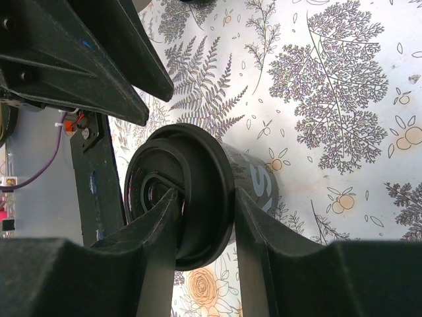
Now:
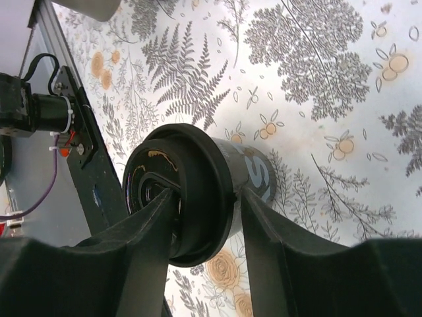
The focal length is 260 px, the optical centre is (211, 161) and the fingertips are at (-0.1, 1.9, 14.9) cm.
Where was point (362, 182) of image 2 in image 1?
[355, 241]
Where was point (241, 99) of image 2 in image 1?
[254, 128]
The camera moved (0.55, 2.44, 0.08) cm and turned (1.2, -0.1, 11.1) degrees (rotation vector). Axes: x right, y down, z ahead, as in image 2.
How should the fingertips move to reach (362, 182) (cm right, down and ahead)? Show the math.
In image 1: (355, 241)
Lens distortion: small
Corrected for the turn = (355, 241) rotated by (-1.2, 0.1, -11.1) degrees = (370, 217)
Parallax in y = 217 - 182 = 35 px
Pixels from centre = 217 - 161 = 56 px
Depth = (focal length * move down - pixels from centre * move ahead) / parallax = (260 * 2.44 - 56 * 0.08) / 35 = (634.4 - 4.48) / 35 = 629.92 / 35 = 18.0 cm
Right of the camera: about 10.6 cm
Down from the camera: about 1.5 cm
Offset = (right, down, depth) - fingertips = (10.6, 1.5, 18.0) - (-0.1, 1.9, 14.9) = (10.7, -0.4, 3.1) cm
Would the fingertips close on that exact spot? no
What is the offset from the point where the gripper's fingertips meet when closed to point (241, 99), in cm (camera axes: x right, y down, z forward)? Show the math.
In image 1: (254, 128)
Lens distortion: small
Corrected for the turn = (254, 128) rotated by (-1.2, 0.1, -11.1) degrees = (248, 126)
Parallax in y = 126 - 99 = 27 px
Pixels from centre = 126 - 161 = -35 px
Depth = (focal length * move down - pixels from centre * move ahead) / parallax = (260 * 2.44 - (-35) * 0.08) / 27 = (634.4 - (-2.8)) / 27 = 637.2 / 27 = 23.6 cm
Right of the camera = (x - centre x) * depth / focal length = (241 - 211) * 23.6 / 260 = 2.7 cm
Down from the camera = (y - centre y) * depth / focal length = (99 - 161) * 23.6 / 260 = -5.6 cm
Offset = (right, down, depth) - fingertips = (2.7, -5.6, 23.6) - (-0.1, 1.9, 14.9) = (2.8, -7.5, 8.7) cm
Would the fingertips close on that exact spot? no
